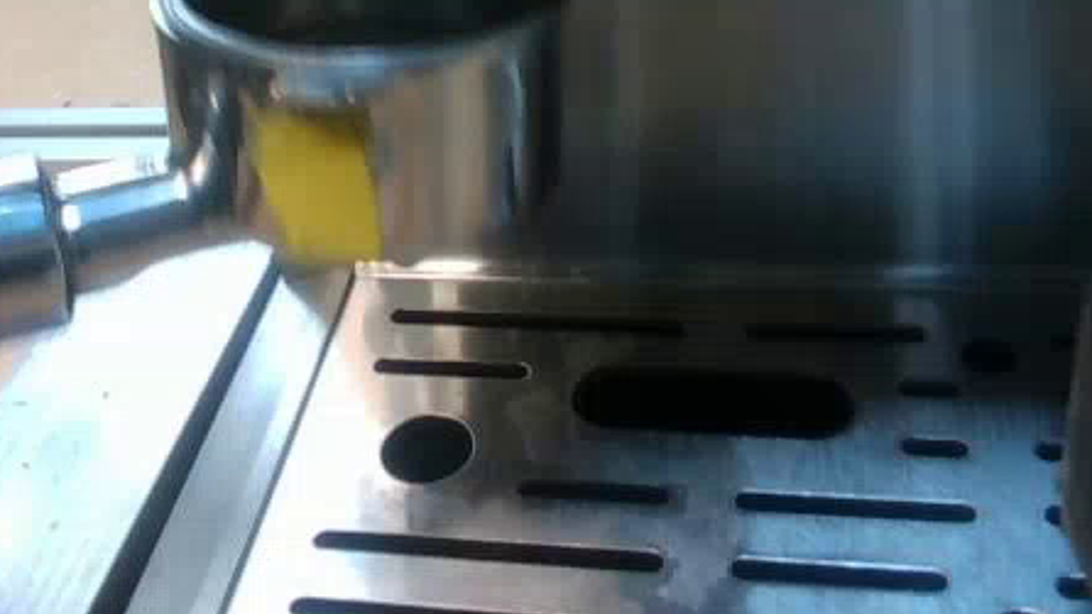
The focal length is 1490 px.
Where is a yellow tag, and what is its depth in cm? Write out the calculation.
Location: (317, 179)
Endpoints: (261, 192), (373, 177)
Apparent size = √((373 - 261)² + (192 - 177)²) = 113 px
True size ≈ 1.7 cm
Distance from the camera = focal length × true size / apparent size = 1490 × 1.7 / 113 = 22.4 cm
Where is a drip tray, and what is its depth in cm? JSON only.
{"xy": [689, 522], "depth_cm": 27.7}
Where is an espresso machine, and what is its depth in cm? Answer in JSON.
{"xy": [836, 23], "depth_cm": 29.9}
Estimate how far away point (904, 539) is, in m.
0.268
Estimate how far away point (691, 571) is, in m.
0.268
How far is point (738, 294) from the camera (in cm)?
32.8
